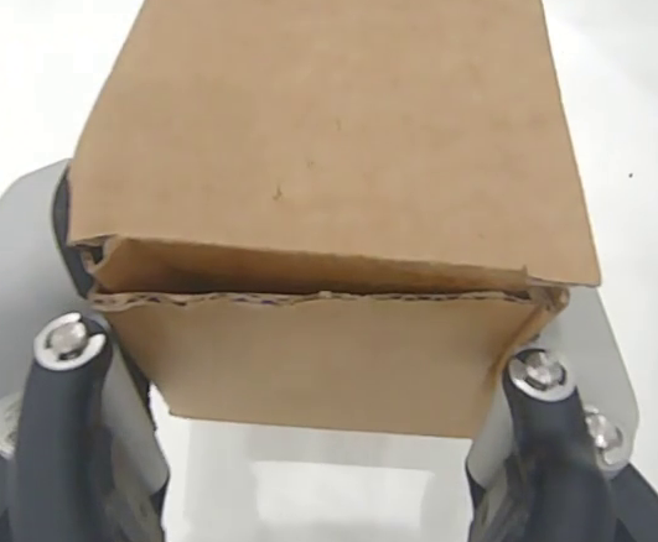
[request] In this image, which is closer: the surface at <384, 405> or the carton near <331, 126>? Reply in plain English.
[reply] The carton near <331, 126> is the nearer one.
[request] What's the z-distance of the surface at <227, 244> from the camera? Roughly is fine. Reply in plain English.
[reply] Somewhere near 8 cm.
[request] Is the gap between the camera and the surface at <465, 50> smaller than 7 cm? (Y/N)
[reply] N
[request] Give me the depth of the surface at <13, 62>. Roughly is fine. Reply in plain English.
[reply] Around 27 cm.
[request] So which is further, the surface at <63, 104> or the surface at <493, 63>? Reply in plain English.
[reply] The surface at <63, 104> is the farther one.
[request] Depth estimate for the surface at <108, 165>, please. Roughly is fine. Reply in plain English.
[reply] 9 cm, roughly.
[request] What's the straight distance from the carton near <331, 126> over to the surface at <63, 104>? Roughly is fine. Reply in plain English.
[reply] Close to 22 cm.
